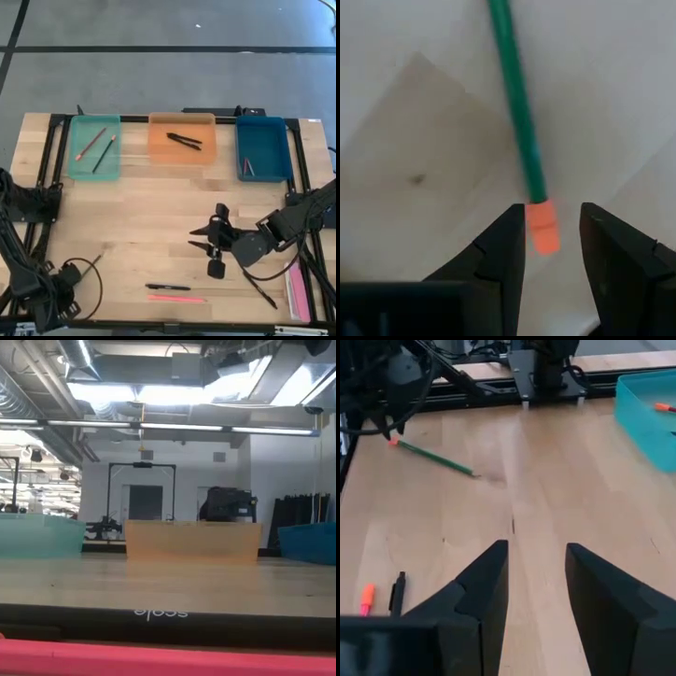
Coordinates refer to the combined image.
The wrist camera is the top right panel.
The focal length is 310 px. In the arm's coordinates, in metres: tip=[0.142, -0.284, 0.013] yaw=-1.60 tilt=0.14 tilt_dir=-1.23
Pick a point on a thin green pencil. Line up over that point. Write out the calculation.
Thin green pencil: at (514, 95)
Where the gripper would land: (540, 198)
Gap right in the picture ≈ -0.010 m
Gap up in the picture ≈ 0.042 m
Picture right, in the arm's axes = (cos(yaw), sin(yaw)) = (cos(-1.60), sin(-1.60)) = (-0.029, -1.000)
Picture up, in the arm's axes = (-sin(yaw), cos(yaw)) = (1.000, -0.029)
Move = gap right · picture right + gap up · picture up = -0.010 · (-0.029, -1.000) + 0.042 · (1.000, -0.029) = (0.042, 0.009) m
New position = tip + move = (0.142, -0.284) + (0.042, 0.009) = (0.184, -0.275) m
Distance to move = √(0.042² + 0.009²) = 0.043 m
Already lined up (within 0.02 m)? 0.043 ≥ 0.02, so no
